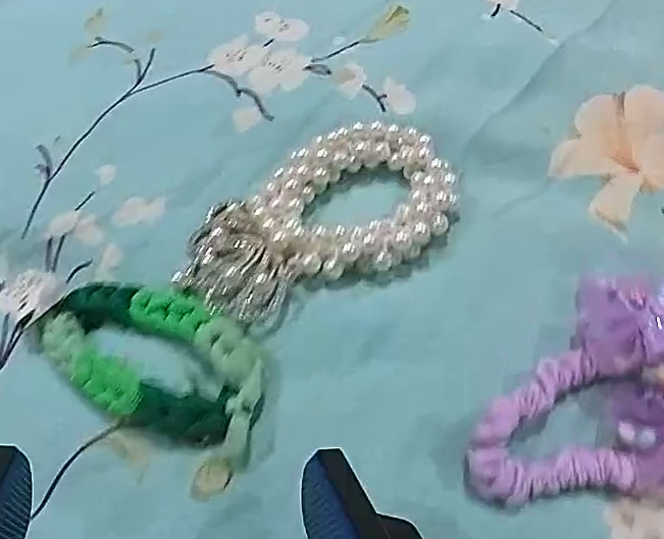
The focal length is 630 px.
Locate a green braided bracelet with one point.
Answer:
[154, 367]

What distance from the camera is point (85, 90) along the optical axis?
241 mm

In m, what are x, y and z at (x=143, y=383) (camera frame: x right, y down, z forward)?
(-0.049, 0.030, 0.157)

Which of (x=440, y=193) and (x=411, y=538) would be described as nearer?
(x=411, y=538)

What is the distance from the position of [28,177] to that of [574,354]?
0.656ft

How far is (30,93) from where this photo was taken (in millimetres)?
246

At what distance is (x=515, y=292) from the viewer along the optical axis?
0.17 m

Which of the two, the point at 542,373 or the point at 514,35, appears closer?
the point at 542,373

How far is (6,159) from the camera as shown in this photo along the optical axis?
0.23 m

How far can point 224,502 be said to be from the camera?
148 millimetres

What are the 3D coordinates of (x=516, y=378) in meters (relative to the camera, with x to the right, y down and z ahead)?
(0.049, 0.027, 0.159)

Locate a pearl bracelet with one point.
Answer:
[363,217]

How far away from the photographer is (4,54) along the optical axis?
0.26 metres

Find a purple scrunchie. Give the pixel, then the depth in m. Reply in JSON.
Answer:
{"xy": [628, 385], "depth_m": 0.145}

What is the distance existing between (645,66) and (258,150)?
0.16m

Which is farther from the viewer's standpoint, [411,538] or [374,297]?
[374,297]

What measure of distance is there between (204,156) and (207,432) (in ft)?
0.33

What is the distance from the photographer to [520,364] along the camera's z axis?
16.1 centimetres

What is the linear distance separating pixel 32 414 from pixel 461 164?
155 mm

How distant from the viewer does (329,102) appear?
215mm
